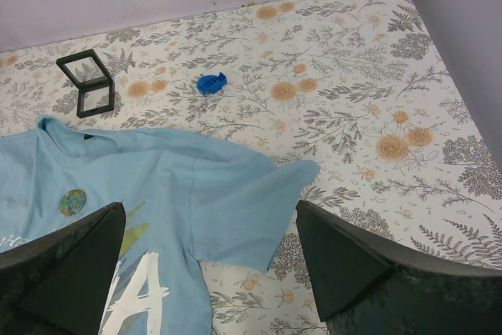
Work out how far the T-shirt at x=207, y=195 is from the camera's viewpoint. 0.425 m.
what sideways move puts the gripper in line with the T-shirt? 0.005 m to the left.
